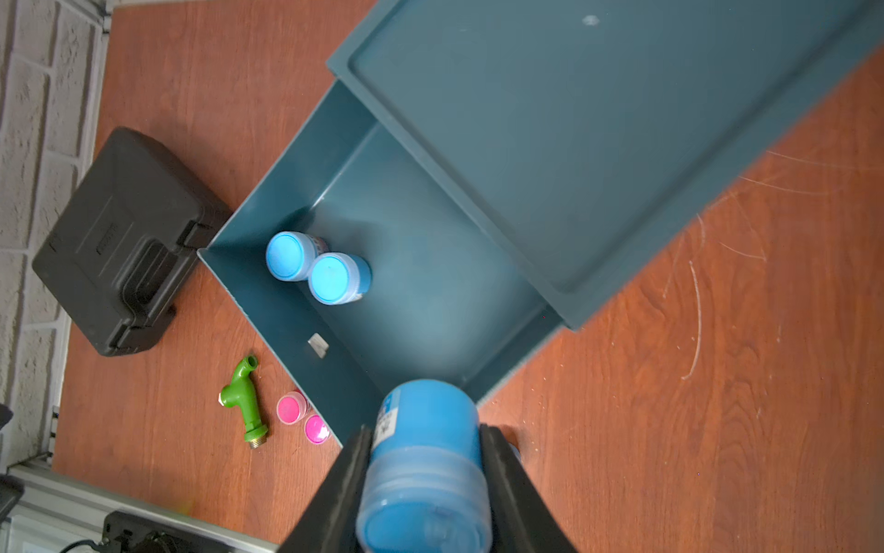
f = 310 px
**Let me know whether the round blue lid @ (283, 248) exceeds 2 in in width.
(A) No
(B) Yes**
A

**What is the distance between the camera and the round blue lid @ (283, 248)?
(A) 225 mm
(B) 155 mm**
A

